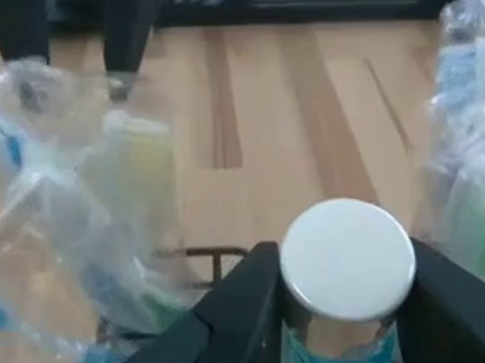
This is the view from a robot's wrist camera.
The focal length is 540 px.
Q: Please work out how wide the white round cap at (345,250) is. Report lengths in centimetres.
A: 2.2 centimetres
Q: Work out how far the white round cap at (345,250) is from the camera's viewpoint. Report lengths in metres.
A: 0.092 metres
